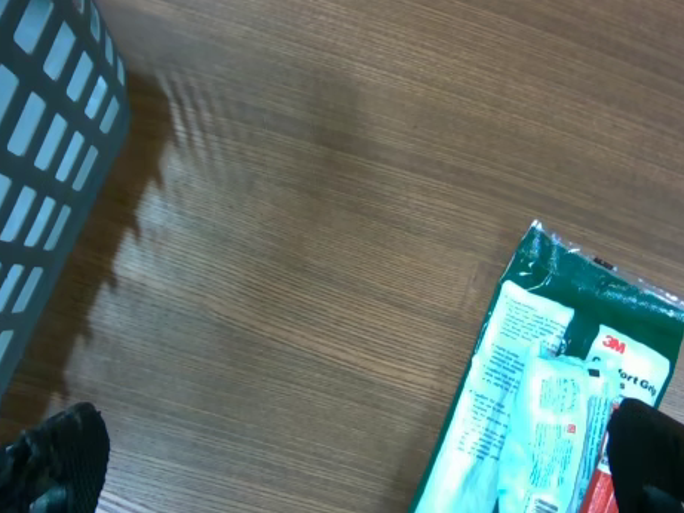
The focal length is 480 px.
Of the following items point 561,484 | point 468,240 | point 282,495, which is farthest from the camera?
point 468,240

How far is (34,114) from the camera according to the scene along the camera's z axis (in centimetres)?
21.0

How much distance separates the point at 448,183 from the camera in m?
0.34

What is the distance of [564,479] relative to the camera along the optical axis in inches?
10.97

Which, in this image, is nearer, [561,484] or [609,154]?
[561,484]

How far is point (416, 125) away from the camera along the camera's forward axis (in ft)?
1.13

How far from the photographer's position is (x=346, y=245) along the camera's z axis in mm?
330

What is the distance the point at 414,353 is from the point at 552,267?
0.11 metres

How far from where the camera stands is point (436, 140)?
345 mm

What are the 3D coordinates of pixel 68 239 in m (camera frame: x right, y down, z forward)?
(-0.165, -0.010, 0.296)

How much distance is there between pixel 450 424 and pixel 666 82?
0.31 metres

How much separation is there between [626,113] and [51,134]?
0.38 meters

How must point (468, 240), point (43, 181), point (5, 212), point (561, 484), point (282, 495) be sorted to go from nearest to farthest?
point (5, 212) → point (43, 181) → point (561, 484) → point (282, 495) → point (468, 240)

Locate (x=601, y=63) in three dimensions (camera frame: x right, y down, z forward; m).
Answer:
(0.200, -0.149, 0.361)

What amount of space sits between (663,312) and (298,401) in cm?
26.3

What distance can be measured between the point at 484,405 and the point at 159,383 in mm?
208

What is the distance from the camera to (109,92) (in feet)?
0.89

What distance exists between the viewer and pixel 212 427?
30.9cm

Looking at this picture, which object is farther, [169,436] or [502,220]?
[502,220]

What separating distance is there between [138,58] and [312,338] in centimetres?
22.9

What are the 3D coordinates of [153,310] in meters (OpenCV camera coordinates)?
(-0.122, 0.035, 0.317)

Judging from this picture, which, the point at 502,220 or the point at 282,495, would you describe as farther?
the point at 502,220

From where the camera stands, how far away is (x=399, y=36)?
0.35 m
